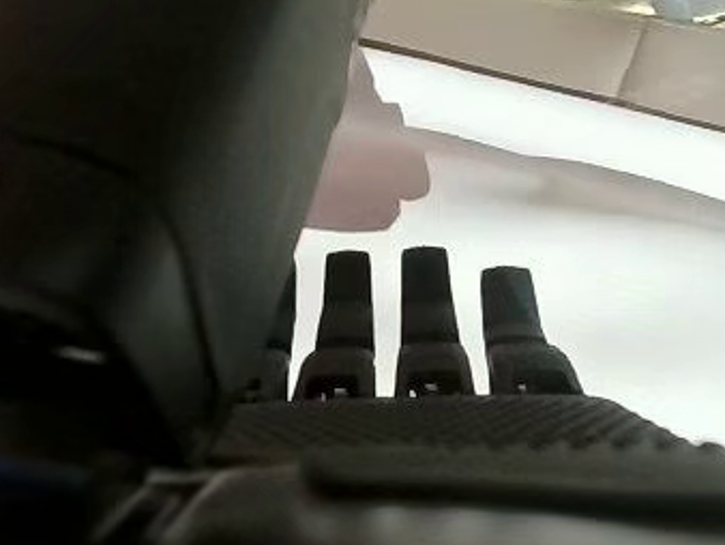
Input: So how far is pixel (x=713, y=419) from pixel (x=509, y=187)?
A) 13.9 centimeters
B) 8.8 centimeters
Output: A
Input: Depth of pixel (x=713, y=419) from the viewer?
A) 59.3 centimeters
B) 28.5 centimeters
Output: B
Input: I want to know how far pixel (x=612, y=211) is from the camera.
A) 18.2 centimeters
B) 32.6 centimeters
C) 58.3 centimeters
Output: B
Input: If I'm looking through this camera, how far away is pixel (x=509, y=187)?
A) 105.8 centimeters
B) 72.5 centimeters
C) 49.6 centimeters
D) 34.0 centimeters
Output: D
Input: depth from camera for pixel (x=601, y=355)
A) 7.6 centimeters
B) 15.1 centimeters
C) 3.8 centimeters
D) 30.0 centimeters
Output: D
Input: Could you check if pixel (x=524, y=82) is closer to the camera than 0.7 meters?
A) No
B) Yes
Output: B
